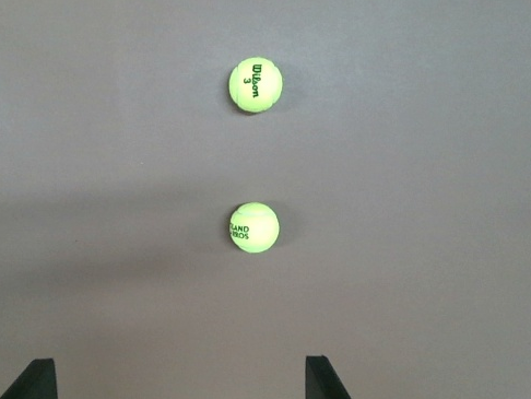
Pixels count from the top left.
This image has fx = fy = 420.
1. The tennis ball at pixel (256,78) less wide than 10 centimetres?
yes
